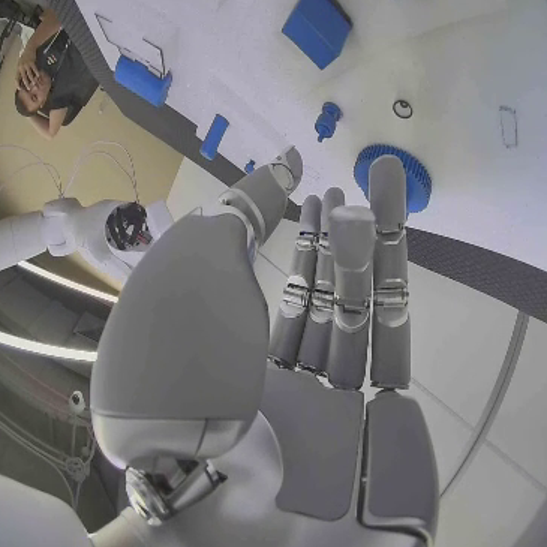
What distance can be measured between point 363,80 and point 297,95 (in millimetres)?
50

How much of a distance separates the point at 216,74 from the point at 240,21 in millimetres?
66

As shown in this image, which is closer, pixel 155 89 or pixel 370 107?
pixel 370 107

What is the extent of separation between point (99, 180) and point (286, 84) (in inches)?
79.27

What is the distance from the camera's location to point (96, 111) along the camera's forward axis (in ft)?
4.144

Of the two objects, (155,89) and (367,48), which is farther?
(155,89)

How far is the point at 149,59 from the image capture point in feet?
0.361

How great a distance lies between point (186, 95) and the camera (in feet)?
0.623

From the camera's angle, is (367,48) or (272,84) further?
(272,84)

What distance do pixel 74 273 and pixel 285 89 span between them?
3.677 metres

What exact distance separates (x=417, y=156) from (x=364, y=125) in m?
0.037

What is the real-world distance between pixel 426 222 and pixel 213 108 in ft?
0.741

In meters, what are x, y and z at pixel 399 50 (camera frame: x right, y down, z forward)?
(0.056, -0.073, 0.056)

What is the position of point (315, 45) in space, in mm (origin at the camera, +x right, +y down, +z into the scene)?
(17, -65, 55)

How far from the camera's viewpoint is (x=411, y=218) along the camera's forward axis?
0.558ft

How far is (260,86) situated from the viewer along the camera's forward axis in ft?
0.411

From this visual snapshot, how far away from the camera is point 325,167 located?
185 millimetres

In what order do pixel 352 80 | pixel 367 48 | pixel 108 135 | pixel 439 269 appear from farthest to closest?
pixel 108 135
pixel 439 269
pixel 352 80
pixel 367 48

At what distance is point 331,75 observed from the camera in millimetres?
87

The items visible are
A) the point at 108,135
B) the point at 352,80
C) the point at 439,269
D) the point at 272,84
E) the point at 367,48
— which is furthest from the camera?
the point at 108,135

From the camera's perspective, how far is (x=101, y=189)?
132.3 cm

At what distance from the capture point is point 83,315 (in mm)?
2650

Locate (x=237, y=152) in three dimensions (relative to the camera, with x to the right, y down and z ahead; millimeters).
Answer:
(-47, -130, 250)
